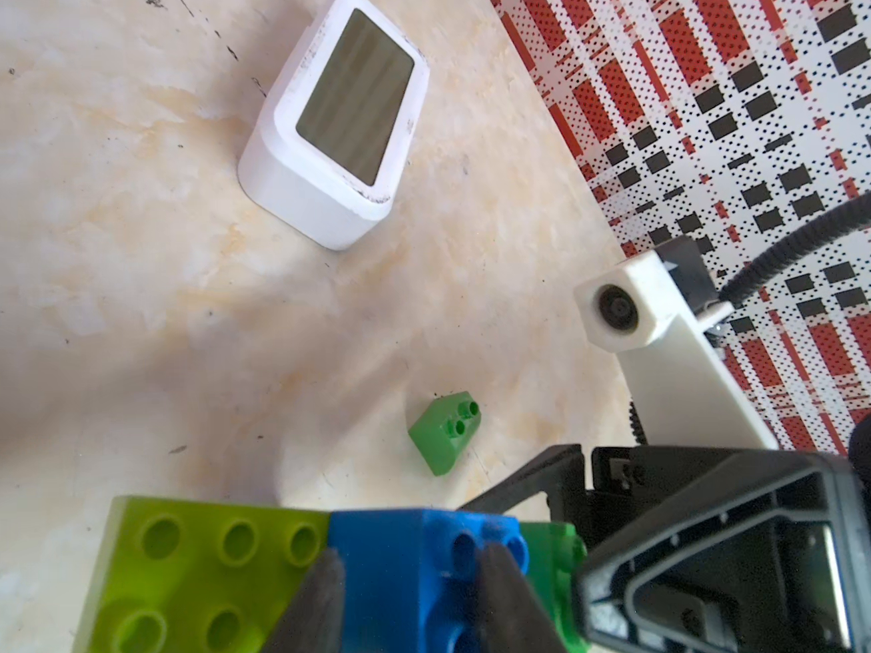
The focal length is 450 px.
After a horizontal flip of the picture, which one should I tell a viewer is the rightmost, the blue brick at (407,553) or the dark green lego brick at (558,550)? the blue brick
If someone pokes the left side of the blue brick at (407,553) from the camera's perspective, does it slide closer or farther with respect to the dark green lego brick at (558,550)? closer
